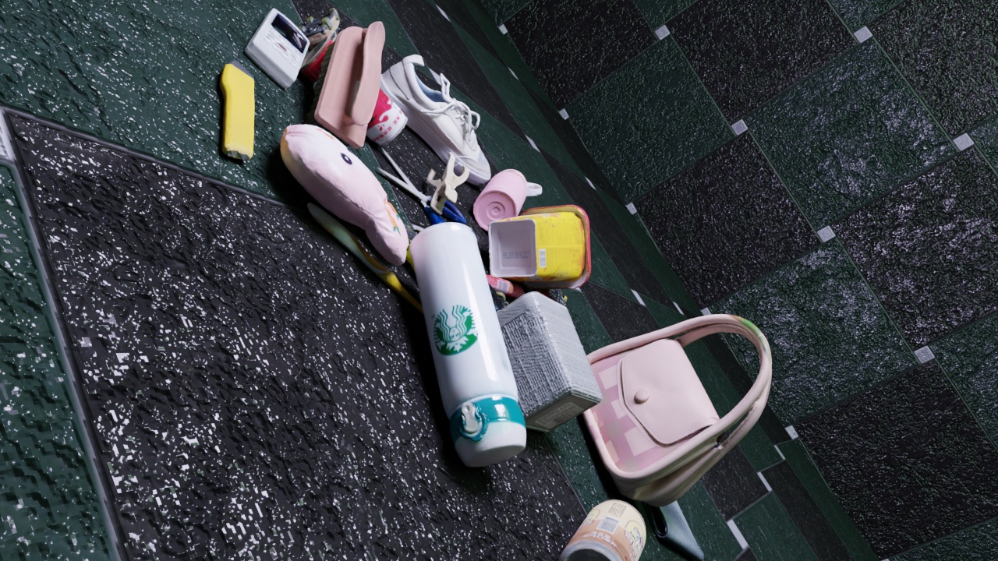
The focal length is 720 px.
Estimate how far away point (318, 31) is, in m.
0.922
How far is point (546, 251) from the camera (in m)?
0.911
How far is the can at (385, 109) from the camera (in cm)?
86.3
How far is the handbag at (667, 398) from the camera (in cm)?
84.7
